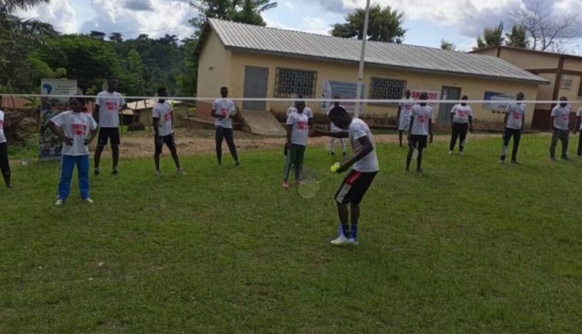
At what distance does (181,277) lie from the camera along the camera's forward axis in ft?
17.1

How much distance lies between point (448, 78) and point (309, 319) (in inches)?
932

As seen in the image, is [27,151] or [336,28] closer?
[27,151]

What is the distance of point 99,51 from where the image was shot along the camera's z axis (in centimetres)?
4720

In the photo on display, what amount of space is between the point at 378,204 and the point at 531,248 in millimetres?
2557

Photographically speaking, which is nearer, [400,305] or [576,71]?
[400,305]

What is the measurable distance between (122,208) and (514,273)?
547 centimetres

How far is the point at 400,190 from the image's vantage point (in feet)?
32.0

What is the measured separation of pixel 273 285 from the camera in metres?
5.17

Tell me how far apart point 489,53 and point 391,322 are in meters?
32.8

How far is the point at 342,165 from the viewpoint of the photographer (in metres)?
6.04

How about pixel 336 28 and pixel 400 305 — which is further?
pixel 336 28

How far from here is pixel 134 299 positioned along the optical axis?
4.67 metres

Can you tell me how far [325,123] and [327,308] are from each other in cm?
1909

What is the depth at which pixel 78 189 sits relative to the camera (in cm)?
875

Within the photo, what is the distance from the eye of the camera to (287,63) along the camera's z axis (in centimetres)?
2277

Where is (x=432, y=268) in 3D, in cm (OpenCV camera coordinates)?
(164, 117, 592)

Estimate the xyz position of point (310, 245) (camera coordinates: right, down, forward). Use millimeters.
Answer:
(244, 996, 6477)

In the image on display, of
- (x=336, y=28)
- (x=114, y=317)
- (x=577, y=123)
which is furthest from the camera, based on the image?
(x=336, y=28)

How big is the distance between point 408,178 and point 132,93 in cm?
4416

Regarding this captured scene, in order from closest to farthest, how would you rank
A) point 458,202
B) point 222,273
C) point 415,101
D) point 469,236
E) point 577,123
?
point 222,273, point 469,236, point 458,202, point 415,101, point 577,123

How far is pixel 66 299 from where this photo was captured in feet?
15.2

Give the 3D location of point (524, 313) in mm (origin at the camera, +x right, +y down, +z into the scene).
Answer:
(2224, 1393, 4893)
